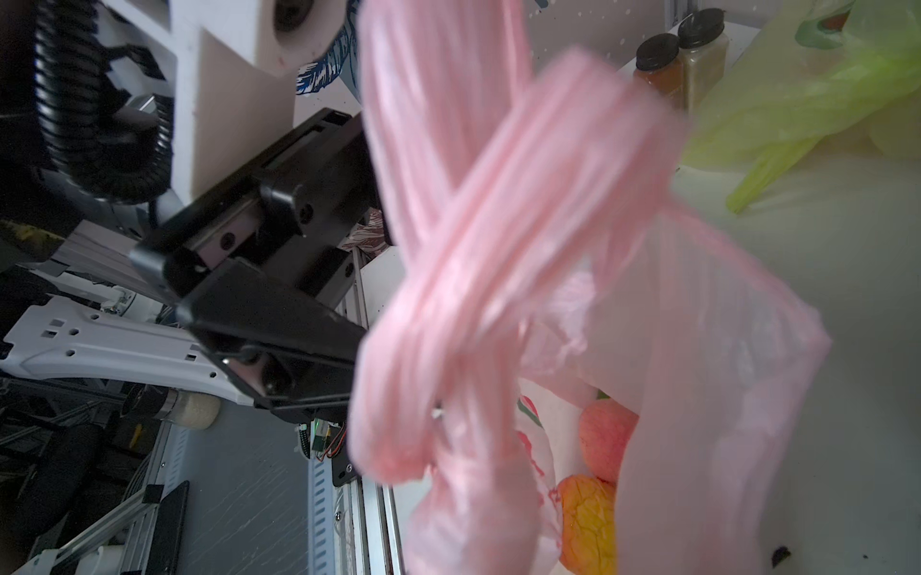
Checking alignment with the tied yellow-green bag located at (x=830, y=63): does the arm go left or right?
Right.
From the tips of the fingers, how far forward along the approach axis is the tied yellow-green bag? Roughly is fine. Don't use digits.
Two hundred six millimetres.
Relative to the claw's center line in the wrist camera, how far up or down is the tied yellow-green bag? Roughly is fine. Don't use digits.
One hundred seventeen millimetres up.
